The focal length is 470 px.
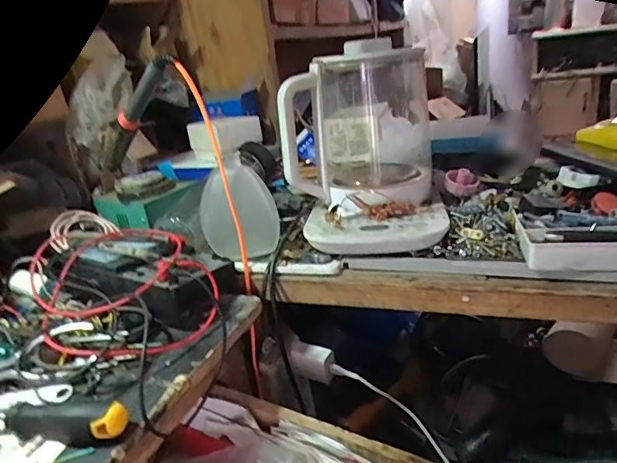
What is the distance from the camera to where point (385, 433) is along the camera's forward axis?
760 mm

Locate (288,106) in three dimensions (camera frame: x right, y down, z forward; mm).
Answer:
(-24, -148, 563)

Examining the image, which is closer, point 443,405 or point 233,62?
point 443,405

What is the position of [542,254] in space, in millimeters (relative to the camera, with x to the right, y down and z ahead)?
(218, 21, 440)

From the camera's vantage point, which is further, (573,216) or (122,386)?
(573,216)

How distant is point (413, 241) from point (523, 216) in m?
0.118

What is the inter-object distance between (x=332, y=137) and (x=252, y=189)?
0.185m

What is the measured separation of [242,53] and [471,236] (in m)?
0.703

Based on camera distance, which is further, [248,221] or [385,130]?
[385,130]

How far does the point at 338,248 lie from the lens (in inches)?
20.91

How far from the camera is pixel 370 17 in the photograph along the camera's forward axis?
56.17 inches

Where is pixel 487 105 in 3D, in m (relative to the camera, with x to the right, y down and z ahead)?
(0.750, -0.529, 1.981)

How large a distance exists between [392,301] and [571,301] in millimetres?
168

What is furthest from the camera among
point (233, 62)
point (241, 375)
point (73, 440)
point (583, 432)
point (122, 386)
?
point (233, 62)

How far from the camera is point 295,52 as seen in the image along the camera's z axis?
1.113 meters

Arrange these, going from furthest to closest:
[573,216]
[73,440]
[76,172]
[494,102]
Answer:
[494,102] → [76,172] → [573,216] → [73,440]

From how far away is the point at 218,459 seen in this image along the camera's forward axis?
0.449 m

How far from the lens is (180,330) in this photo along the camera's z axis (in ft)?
1.602

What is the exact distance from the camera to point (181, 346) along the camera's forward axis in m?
0.457

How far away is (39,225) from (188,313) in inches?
12.28

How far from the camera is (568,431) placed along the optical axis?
668 millimetres

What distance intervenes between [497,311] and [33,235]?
59.2cm

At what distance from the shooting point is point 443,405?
76.3cm
